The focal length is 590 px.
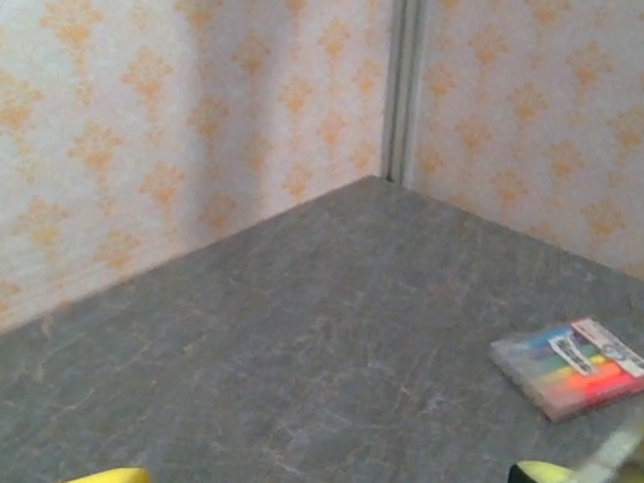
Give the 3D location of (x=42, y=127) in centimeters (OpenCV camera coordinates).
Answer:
(-27.0, -11.0, 57.1)

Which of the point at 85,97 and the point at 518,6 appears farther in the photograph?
the point at 518,6

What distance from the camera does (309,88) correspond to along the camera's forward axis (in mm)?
809

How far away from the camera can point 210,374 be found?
548 millimetres

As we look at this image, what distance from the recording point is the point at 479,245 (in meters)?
0.777

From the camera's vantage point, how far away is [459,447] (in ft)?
1.569

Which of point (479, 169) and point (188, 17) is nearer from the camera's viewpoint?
point (188, 17)

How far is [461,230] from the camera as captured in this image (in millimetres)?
809

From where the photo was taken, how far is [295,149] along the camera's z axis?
0.831 metres

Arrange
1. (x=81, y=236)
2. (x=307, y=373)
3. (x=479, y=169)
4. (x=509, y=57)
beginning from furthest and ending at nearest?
(x=479, y=169) > (x=509, y=57) > (x=81, y=236) > (x=307, y=373)

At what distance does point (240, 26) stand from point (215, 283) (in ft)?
0.989

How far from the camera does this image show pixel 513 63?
2.626 feet

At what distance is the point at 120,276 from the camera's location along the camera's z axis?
26.95 inches

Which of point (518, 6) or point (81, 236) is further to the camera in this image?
point (518, 6)

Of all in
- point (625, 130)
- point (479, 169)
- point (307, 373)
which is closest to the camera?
point (307, 373)

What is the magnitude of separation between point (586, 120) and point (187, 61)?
0.499 m

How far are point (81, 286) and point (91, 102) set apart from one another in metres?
0.203

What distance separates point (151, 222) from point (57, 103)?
174 millimetres

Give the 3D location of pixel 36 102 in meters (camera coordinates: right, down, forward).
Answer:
(-0.270, -0.131, 0.560)

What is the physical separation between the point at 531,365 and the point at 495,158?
407mm

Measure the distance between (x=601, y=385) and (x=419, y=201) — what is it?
1.392ft

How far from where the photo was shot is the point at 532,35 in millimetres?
771

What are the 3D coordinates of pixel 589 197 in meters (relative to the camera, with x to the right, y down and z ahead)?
(0.359, -0.058, 0.787)
